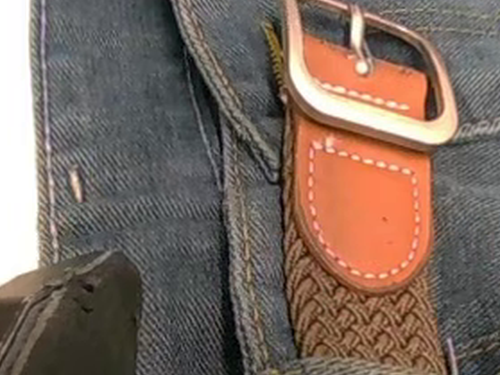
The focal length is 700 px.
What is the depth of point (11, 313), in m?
0.07
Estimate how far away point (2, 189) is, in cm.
15.1
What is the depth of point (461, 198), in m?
0.15
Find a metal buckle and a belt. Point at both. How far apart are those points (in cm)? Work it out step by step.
Metal buckle: pixel (336, 110), depth: about 13.4 cm
Belt: pixel (361, 140), depth: about 13.7 cm
Gap across the image: about 0.7 cm
Depth gap = 13.7 - 13.4 = 0.3 cm
Total distance = sqrt(gap across the image^2 + depth gap^2) = sqrt(0.7^2 + 0.3^2) = 0.8 cm
